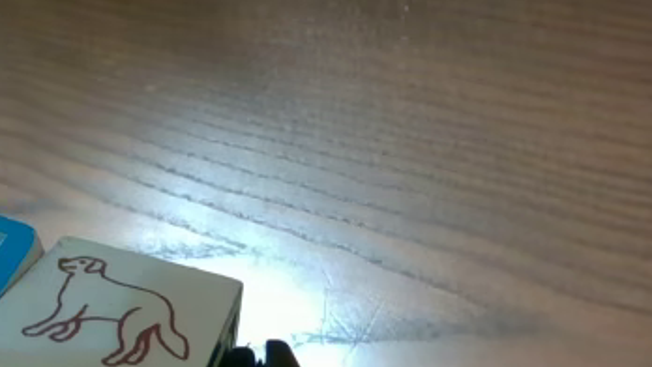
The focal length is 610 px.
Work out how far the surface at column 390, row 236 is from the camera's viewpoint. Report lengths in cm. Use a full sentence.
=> The range from the camera to the surface at column 390, row 236 is 23.3 centimeters.
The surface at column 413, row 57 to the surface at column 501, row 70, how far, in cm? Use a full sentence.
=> Taking depth into account, the surface at column 413, row 57 and the surface at column 501, row 70 are 3.0 centimeters apart.
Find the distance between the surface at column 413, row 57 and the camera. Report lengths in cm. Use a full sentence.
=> The surface at column 413, row 57 sits 21.7 centimeters from the camera.
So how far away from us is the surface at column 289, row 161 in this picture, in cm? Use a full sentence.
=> The depth at the surface at column 289, row 161 is 23.0 centimeters.
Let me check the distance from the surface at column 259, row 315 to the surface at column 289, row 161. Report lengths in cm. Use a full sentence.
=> The vector from the surface at column 259, row 315 to the surface at column 289, row 161 has a length of 6.5 centimeters.
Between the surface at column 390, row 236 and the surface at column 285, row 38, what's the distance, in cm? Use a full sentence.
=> Taking depth into account, the surface at column 390, row 236 and the surface at column 285, row 38 are 8.3 centimeters apart.
